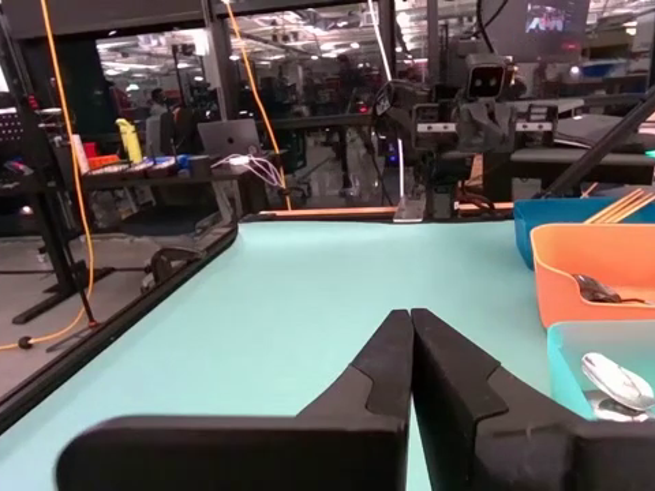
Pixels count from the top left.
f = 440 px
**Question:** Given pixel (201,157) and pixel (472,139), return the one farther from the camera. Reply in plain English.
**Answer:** Between pixel (201,157) and pixel (472,139), the object deeper in the scene is pixel (201,157).

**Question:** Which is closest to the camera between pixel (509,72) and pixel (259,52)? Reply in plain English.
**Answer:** For pixel (509,72) versus pixel (259,52), closer to the camera is pixel (509,72).

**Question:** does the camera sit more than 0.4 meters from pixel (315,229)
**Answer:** yes

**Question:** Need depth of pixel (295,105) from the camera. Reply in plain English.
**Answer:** Pixel (295,105) has a depth from the camera of 3.645 meters.

